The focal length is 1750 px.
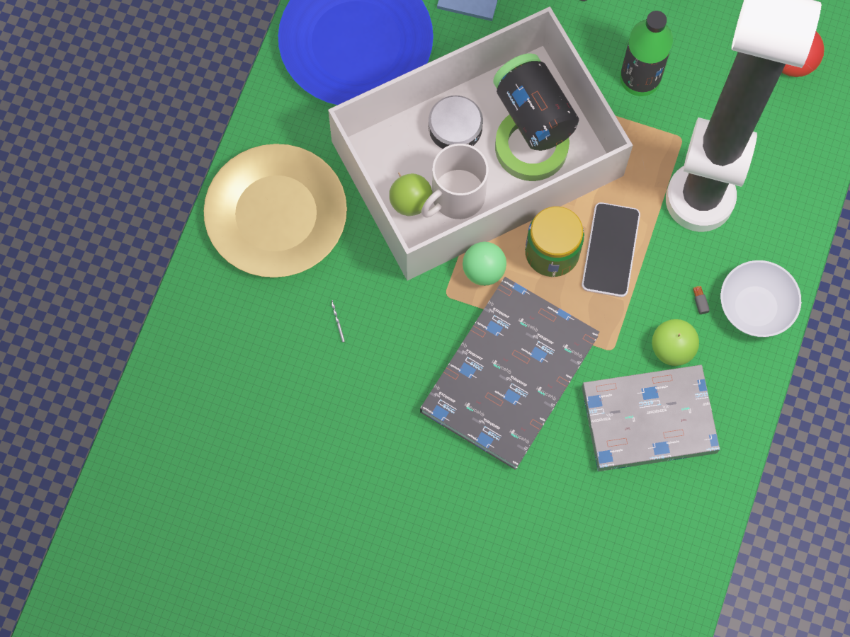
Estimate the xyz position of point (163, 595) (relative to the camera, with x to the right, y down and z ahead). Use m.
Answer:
(-0.379, 0.401, 2.537)

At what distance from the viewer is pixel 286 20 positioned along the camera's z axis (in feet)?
9.181

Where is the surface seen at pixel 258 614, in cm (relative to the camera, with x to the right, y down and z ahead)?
(-24.0, 42.8, 253.0)

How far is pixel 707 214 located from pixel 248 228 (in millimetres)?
704

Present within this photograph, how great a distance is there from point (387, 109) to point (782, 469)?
4.030ft

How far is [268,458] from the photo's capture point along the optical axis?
2600 millimetres

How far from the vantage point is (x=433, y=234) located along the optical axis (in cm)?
270.6

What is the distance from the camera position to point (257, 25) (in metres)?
3.750

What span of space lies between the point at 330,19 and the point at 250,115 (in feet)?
0.679

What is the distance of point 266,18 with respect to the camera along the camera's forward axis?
3.756 m

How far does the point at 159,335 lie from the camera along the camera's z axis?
2657mm

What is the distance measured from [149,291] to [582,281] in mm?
1194

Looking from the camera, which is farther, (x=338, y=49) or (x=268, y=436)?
(x=338, y=49)

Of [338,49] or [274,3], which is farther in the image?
[274,3]

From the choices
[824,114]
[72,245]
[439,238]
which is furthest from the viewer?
[72,245]

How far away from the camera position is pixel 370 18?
281.7 cm

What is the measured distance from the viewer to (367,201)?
2.689 meters
